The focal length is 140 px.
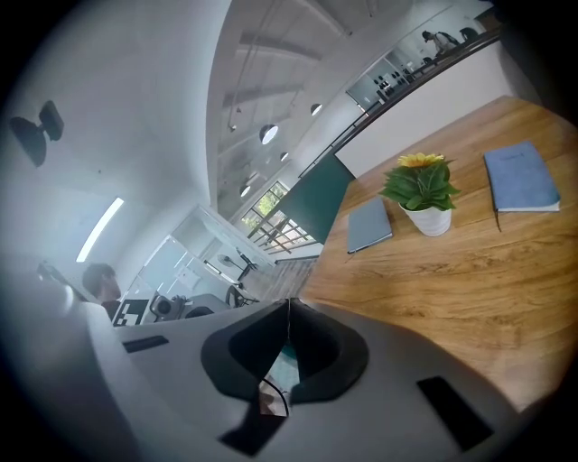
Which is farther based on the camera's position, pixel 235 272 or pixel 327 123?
pixel 327 123

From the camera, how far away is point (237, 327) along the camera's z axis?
0.06 m

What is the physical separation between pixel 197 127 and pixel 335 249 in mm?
1876

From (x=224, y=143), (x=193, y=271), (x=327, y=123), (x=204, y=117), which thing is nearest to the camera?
(x=204, y=117)

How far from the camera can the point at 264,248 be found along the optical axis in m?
3.26

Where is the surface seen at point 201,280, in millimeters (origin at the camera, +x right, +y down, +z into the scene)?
(-1792, 995, 2413)

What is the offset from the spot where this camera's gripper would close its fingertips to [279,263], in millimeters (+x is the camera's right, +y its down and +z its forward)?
(-241, 696, 3055)

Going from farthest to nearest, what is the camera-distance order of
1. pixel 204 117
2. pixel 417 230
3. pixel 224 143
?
pixel 224 143, pixel 204 117, pixel 417 230

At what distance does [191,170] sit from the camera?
6.550 feet

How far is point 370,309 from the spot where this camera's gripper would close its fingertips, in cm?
25.2

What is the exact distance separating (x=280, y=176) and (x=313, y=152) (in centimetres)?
178.5

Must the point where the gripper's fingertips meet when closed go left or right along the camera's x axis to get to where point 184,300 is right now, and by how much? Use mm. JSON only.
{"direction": "left", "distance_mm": 144}

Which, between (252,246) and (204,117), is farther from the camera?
(252,246)

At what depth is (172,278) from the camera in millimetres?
2164

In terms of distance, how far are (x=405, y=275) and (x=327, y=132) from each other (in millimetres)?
5969

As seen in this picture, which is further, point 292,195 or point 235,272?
point 235,272

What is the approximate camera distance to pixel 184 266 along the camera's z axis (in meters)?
2.34

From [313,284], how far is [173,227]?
307.7cm

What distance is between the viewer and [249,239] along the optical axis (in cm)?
304.0

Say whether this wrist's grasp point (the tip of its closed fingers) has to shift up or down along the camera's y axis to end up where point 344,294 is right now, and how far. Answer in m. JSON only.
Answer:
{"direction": "down", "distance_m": 0.116}

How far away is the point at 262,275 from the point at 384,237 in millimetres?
3533

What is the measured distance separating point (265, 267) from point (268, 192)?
10.061 feet

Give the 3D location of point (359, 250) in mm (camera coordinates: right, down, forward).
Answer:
(214, 59, 390)

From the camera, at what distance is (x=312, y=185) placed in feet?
3.16

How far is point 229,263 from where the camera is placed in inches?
149.37

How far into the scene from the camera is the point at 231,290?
7.341 ft

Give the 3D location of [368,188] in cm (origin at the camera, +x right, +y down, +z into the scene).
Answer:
(37.0, -20.3, 57.5)
